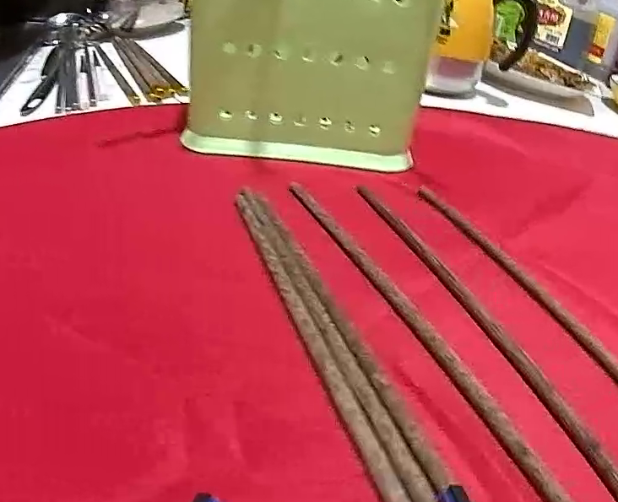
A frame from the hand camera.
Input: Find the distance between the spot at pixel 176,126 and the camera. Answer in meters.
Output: Roughly 0.333 meters.
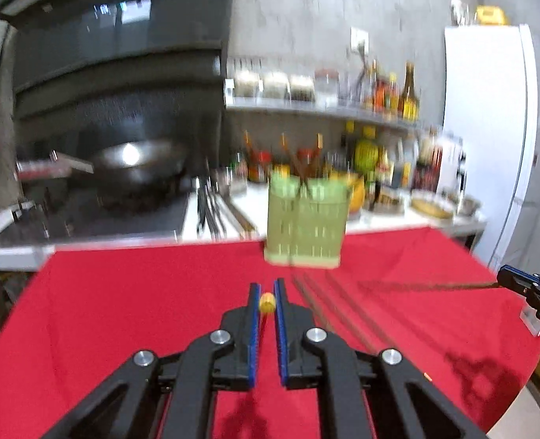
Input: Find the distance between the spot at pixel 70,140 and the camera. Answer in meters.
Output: Roughly 0.646 meters.
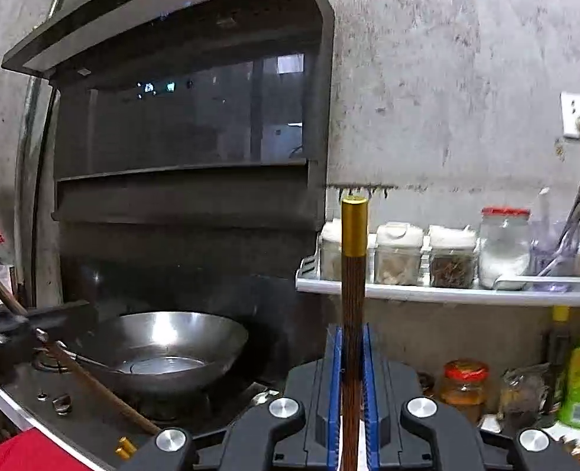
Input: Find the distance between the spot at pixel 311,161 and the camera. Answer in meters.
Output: Roughly 0.677 meters.
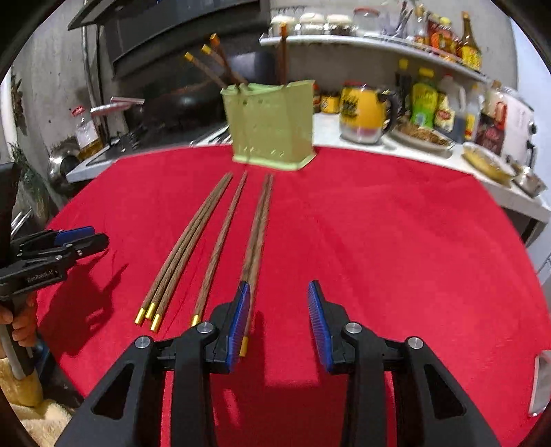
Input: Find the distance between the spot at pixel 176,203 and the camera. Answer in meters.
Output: Roughly 0.278 meters.
